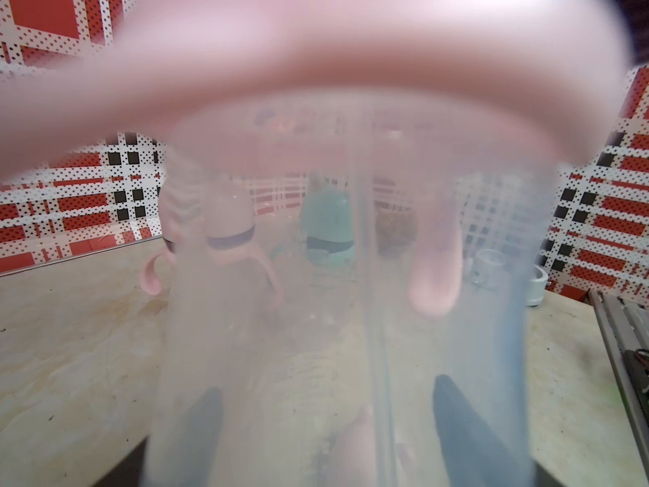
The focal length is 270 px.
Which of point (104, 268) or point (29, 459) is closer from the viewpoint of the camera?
point (29, 459)

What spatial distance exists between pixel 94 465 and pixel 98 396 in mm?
62

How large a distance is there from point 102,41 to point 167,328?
0.44 metres

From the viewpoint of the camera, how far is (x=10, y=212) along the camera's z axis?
1.377ft

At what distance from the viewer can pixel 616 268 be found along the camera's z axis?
19.86 inches

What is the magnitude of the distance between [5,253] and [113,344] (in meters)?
0.31

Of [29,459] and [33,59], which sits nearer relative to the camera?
[29,459]

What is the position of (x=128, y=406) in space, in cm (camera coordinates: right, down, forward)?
(-17.2, 13.4, 24.3)

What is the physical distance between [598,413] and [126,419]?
457 millimetres

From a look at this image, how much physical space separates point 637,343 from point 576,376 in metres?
0.16

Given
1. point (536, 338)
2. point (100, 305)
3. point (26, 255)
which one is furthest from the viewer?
point (26, 255)

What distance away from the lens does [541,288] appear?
1.448 ft

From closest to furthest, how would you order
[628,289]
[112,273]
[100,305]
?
[100,305] < [112,273] < [628,289]

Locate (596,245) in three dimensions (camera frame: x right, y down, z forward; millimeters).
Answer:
(514, 3, 513)

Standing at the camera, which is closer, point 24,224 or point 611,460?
point 611,460

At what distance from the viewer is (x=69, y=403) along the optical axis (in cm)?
24.1

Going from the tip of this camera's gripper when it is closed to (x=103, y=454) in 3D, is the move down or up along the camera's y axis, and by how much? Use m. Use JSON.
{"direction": "down", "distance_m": 0.099}

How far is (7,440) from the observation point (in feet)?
0.69

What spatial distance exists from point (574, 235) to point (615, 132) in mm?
178

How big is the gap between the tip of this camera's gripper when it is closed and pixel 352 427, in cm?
15.7

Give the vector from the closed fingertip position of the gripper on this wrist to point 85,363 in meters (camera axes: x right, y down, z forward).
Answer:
(-0.240, 0.063, 0.181)

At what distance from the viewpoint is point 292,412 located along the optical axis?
22.7 centimetres

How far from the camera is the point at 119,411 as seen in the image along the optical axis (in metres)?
0.24

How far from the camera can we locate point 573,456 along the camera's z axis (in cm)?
24.2

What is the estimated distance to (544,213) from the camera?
46.7cm

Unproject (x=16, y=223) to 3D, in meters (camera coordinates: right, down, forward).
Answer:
(-0.478, -0.030, 0.427)

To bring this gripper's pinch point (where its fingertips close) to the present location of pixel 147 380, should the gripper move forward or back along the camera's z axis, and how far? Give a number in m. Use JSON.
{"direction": "forward", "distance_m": 0.171}
